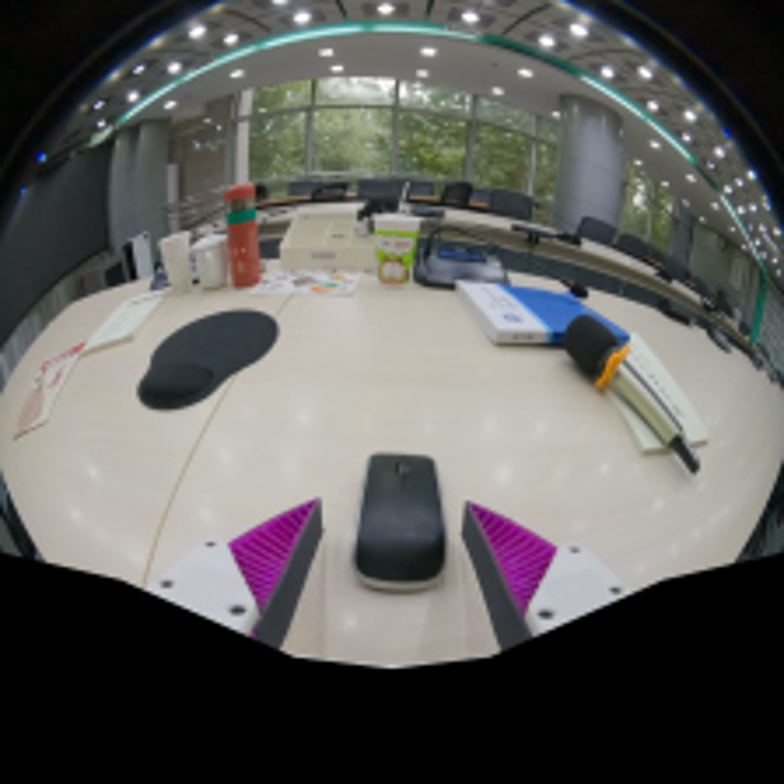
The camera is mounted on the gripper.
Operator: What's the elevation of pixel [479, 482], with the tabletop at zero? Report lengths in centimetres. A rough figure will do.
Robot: 0
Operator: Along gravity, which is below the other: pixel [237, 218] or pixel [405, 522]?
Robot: pixel [405, 522]
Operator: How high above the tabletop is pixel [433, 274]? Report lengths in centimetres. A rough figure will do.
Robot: 2
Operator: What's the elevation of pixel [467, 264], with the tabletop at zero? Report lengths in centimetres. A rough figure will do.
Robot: 4
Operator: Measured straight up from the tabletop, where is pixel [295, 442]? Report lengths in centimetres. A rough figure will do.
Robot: 0
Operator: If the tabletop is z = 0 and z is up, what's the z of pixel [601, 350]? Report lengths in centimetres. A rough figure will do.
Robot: 5
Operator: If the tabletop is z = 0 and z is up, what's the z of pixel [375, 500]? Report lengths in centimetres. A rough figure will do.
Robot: 3
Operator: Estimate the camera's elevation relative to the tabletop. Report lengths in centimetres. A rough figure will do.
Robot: 21
